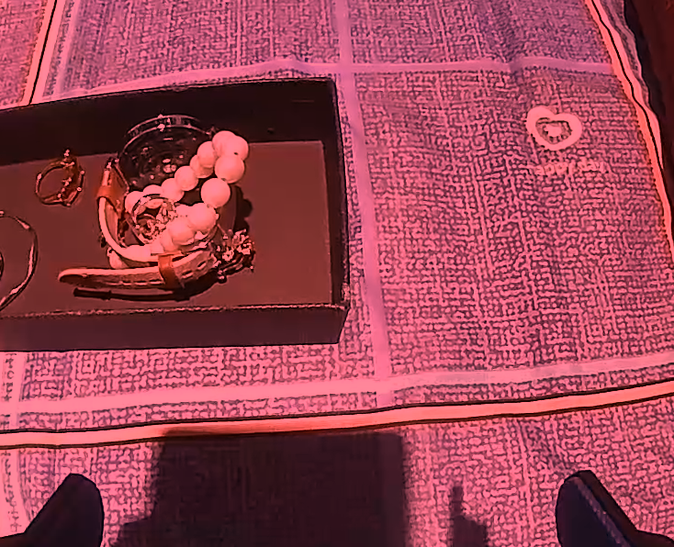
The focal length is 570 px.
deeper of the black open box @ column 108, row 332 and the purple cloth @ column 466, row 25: the purple cloth
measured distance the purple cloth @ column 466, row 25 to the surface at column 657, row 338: 18.0 cm
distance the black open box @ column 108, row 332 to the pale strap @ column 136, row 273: 2.3 cm
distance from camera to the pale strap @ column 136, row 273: 18.9 cm
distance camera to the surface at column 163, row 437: 19.5 cm
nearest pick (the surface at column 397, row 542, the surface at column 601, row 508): the surface at column 601, row 508
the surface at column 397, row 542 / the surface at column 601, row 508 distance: 11.6 cm
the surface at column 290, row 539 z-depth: 18.2 cm
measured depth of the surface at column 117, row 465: 18.9 cm
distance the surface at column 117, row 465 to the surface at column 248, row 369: 6.2 cm
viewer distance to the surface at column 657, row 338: 21.2 cm
